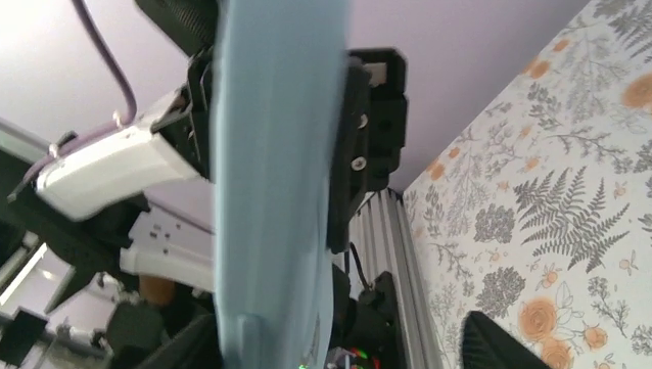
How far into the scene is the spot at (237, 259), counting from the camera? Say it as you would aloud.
seven centimetres
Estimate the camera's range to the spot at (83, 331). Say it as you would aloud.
three hundred fifty-three centimetres
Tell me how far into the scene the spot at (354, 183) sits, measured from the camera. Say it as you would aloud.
twenty centimetres
